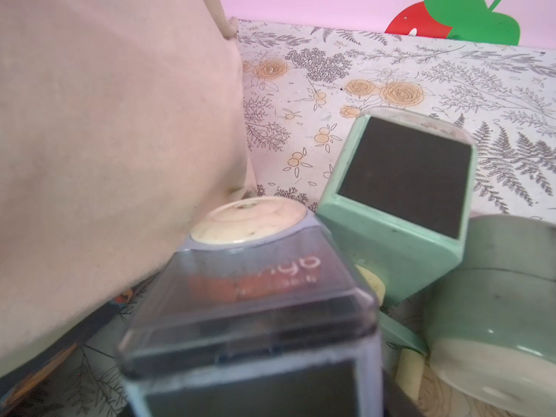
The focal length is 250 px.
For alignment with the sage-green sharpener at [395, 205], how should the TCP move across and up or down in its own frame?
4.9 centimeters to the right, 4.9 centimeters up.

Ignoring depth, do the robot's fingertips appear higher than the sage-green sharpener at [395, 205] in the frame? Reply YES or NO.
NO.

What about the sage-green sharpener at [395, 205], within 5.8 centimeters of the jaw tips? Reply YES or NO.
NO.

